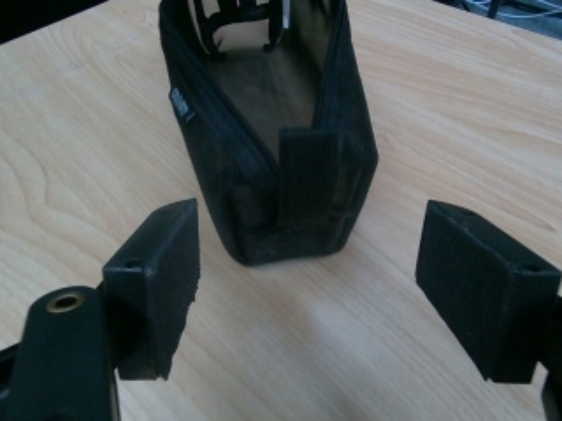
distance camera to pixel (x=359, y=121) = 148 mm.
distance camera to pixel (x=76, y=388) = 49 mm.
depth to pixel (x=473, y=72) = 280 mm.
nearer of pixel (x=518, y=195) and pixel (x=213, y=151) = Pixel (x=213, y=151).
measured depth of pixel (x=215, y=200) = 154 mm.
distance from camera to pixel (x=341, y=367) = 155 mm.
